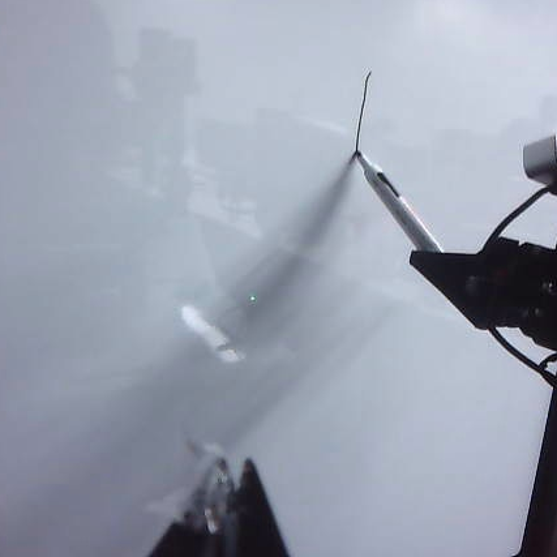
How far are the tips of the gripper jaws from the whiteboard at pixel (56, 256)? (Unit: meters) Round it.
About 0.30m
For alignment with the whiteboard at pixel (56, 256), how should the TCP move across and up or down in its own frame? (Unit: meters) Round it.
0.13m left; 0.10m down
